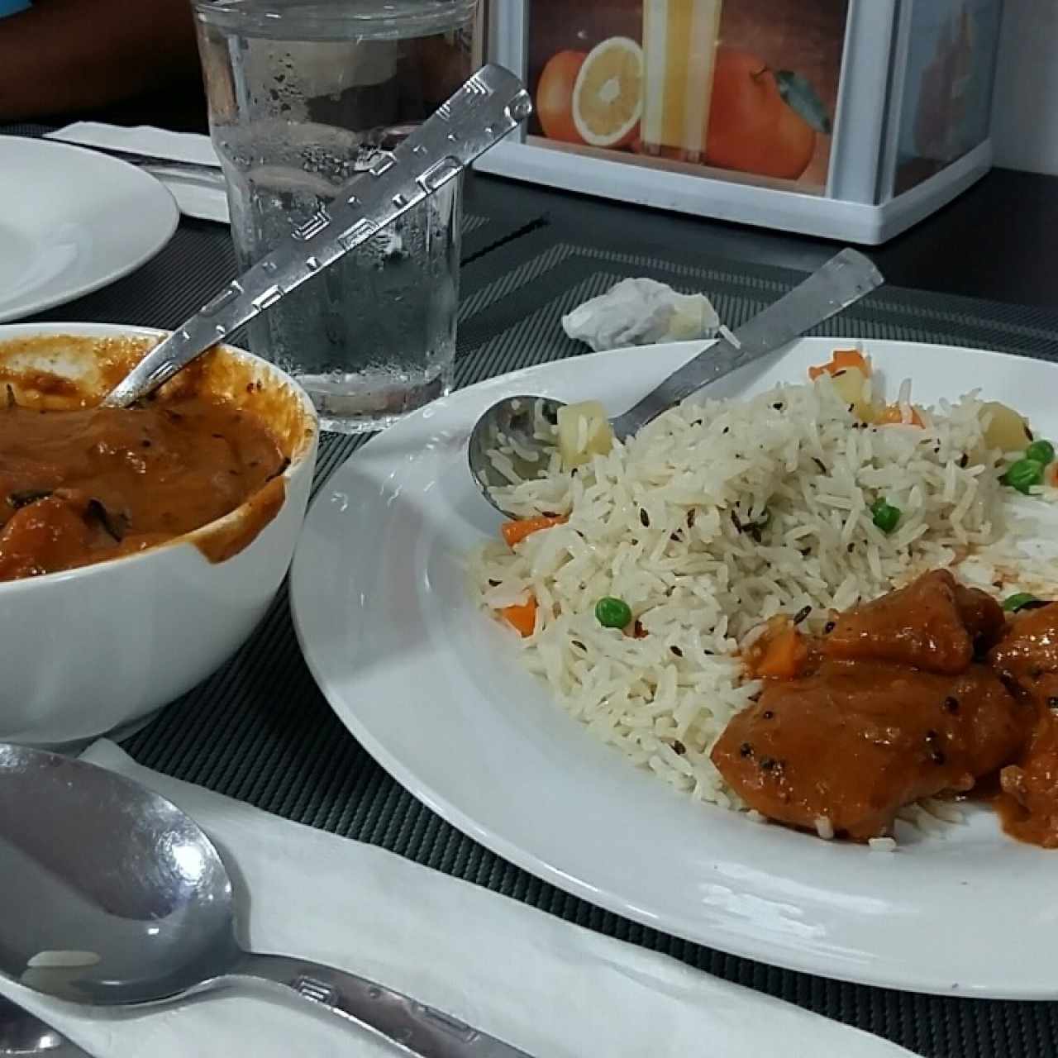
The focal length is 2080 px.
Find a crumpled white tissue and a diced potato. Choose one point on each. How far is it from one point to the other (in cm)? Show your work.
Crumpled white tissue: at (640, 316), depth ~ 70.0 cm
Diced potato: at (583, 433), depth ~ 61.8 cm
Gap across the image ~ 4.8 cm
Depth gap = 70.0 - 61.8 = 8.2 cm
Straight-line distance = sqrt(gap across the image**2 + depth gap**2) = sqrt(4.8**2 + 8.2**2) = 9.5 cm
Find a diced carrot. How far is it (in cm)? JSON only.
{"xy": [528, 527], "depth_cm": 58.2}
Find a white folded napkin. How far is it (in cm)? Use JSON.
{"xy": [161, 147], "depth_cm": 87.7}
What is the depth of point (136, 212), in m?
0.76
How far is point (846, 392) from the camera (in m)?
0.64
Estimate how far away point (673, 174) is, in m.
0.89
